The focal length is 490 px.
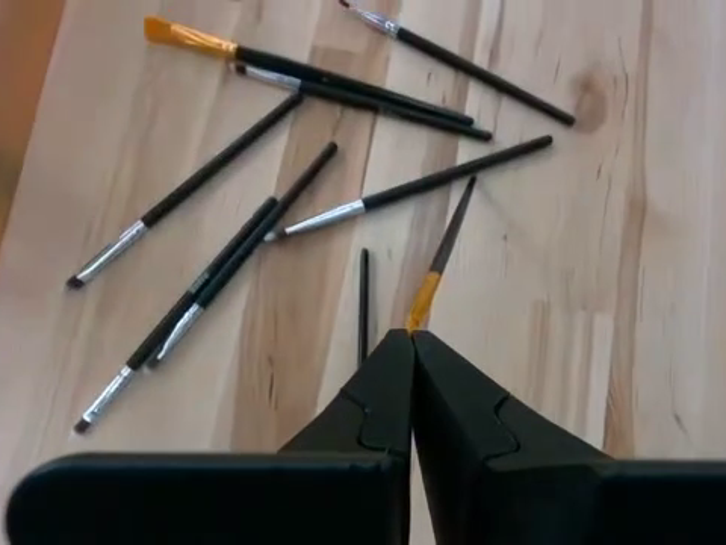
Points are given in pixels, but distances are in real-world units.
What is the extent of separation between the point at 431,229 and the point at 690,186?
5.37 inches

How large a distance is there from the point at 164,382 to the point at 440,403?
18.8cm

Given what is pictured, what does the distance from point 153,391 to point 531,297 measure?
0.18m

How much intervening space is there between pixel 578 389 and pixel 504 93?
0.16m

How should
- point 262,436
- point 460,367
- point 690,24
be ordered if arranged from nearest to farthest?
point 460,367, point 262,436, point 690,24

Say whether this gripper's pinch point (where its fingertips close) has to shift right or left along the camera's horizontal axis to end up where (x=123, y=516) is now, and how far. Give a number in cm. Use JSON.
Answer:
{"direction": "left", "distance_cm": 2.8}

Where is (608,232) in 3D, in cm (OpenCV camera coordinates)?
(12.3, -2.0, 24.4)

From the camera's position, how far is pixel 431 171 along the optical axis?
25.2 cm

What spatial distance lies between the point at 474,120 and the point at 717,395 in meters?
0.18

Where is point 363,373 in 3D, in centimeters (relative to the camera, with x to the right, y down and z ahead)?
(0.0, 1.7, 8.2)

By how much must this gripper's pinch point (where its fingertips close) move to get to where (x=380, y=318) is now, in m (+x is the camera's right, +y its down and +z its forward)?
(-0.002, 0.002, 0.125)

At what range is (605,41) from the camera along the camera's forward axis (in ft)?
0.88

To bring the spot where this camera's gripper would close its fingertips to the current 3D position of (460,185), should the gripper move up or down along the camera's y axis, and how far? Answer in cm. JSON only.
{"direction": "up", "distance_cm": 6.4}

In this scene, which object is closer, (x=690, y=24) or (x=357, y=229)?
(x=357, y=229)

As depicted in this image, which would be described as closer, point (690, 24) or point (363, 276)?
point (363, 276)

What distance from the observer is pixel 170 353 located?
0.756 feet

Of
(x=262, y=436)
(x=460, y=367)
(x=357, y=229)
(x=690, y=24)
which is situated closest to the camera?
(x=460, y=367)

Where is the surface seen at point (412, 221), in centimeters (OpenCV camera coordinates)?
(2.5, -2.5, 24.6)

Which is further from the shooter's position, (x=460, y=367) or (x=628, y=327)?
(x=628, y=327)

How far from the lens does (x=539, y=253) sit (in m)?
0.24

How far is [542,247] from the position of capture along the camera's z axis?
0.796ft

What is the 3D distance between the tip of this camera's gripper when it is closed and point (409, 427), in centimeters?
4.2

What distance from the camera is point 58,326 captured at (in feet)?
0.77

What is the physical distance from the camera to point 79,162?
25.3cm

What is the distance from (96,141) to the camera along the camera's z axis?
255 mm

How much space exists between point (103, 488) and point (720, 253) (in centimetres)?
28.7

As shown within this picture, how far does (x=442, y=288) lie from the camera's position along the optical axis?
238mm
